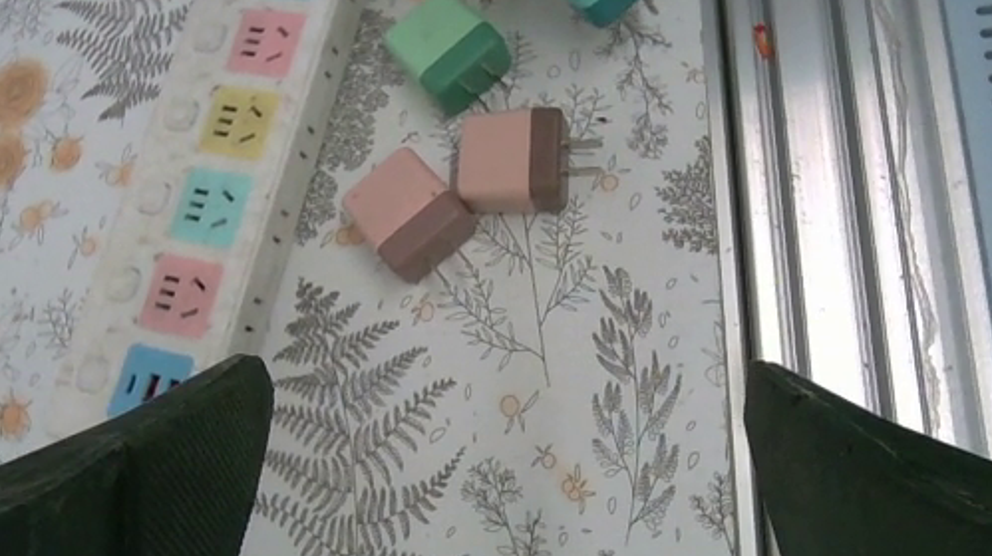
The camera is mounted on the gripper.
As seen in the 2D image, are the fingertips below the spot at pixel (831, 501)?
No.

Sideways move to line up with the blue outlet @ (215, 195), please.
That's 13.1 centimetres to the left.

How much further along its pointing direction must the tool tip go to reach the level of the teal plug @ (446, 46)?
About 22.3 centimetres, forward only.

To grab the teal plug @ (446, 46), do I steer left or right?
Left.

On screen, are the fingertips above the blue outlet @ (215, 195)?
No.

